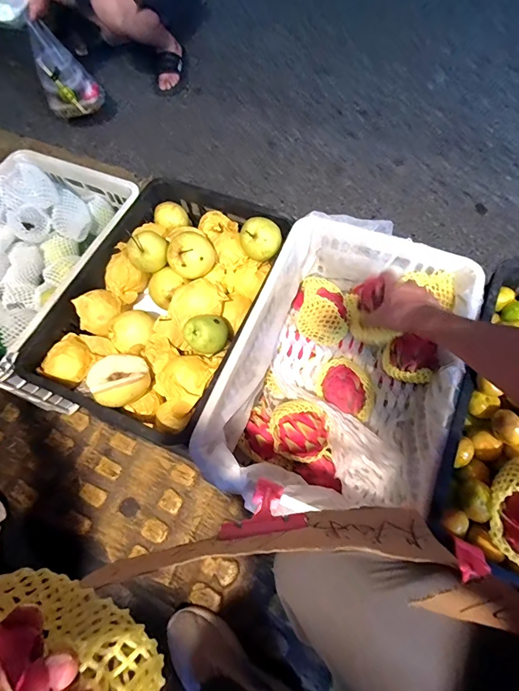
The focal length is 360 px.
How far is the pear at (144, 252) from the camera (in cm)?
68.2
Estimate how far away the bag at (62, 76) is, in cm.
123.3
